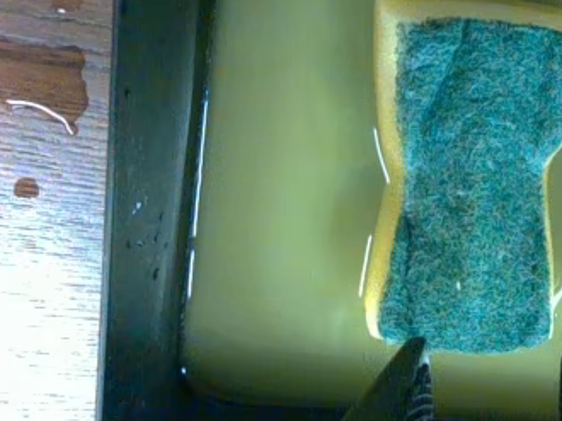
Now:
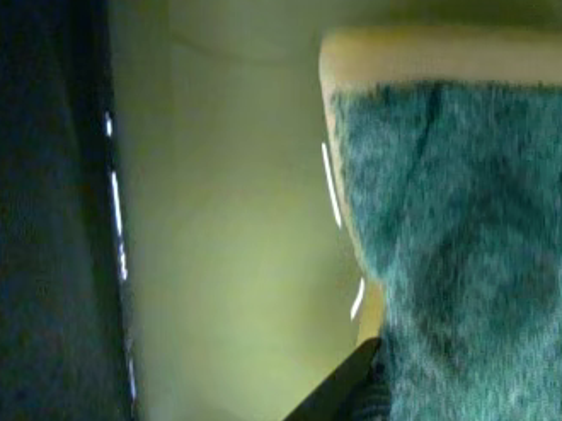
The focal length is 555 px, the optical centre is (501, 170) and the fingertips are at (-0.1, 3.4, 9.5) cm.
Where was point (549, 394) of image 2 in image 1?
[524, 259]
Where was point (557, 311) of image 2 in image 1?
[530, 197]
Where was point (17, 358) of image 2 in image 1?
[137, 219]
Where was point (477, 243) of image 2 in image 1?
[486, 127]
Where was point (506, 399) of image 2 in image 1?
[496, 256]
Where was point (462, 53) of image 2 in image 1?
[476, 11]
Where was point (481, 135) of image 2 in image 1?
[494, 52]
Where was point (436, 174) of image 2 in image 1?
[461, 80]
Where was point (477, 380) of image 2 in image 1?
[479, 235]
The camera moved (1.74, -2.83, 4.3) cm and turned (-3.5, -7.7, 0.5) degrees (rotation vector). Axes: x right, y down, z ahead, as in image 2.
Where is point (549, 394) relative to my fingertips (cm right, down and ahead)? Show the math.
Match in image 1: (524, 259)
Lens distortion: small
Corrected for the turn = (524, 259) rotated by (3.5, 7.7, -0.5) degrees = (600, 225)
Disparity in y = 225 - 394 = -169 px
Pixels from centre = 225 - 170 = 55 px
Depth = (focal length · move down - pixels from centre · move ahead) / disparity = (555 · (-2.83) - 55 · 4.3) / (-169) = (-1570.65 - 236.5) / (-169) = -1807.15 / (-169) = 10.7 cm
Right of the camera = (x - centre x) · depth / focal length = (549 - 501) · 10.7 / 555 = 0.9 cm
Down from the camera = (y - centre y) · depth / focal length = (394 - 170) · 10.7 / 555 = 4.3 cm
Offset = (right, down, depth) - fingertips = (0.9, 4.3, 10.7) - (-0.1, 3.4, 9.5) = (1.0, 0.9, 1.2) cm
Between the fingers? maybe
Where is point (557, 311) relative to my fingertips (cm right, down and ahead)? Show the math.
Match in image 1: (530, 197)
Lens distortion: small
Corrected for the turn = (530, 197) rotated by (3.5, 7.7, -0.5) degrees = (606, 163)
Disparity in y = 163 - 311 = -148 px
Pixels from centre = 163 - 170 = -7 px
Depth = (focal length · move down - pixels from centre · move ahead) / disparity = (555 · (-2.83) - (-7) · 4.3) / (-148) = (-1570.65 - (-30.1)) / (-148) = -1540.55 / (-148) = 10.4 cm
Right of the camera = (x - centre x) · depth / focal length = (557 - 501) · 10.4 / 555 = 1.0 cm
Down from the camera = (y - centre y) · depth / focal length = (311 - 170) · 10.4 / 555 = 2.6 cm
Offset = (right, down, depth) - fingertips = (1.0, 2.6, 10.4) - (-0.1, 3.4, 9.5) = (1.1, -0.8, 0.9) cm
Between the fingers? maybe
